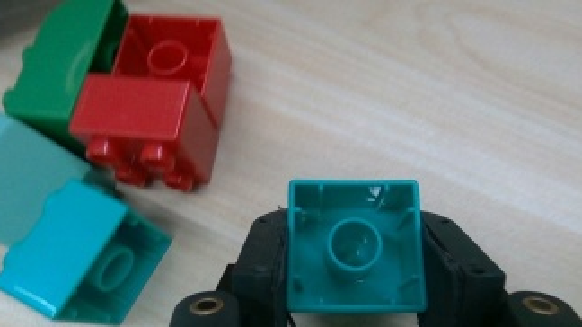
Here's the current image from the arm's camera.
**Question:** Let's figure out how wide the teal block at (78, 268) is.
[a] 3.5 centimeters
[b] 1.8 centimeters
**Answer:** a

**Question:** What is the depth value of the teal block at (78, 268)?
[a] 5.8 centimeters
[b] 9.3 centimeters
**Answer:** b

